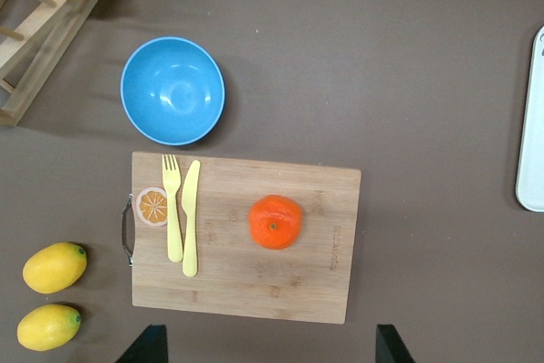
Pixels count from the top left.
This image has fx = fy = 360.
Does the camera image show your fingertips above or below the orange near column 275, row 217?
below
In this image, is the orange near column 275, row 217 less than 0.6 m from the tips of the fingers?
yep
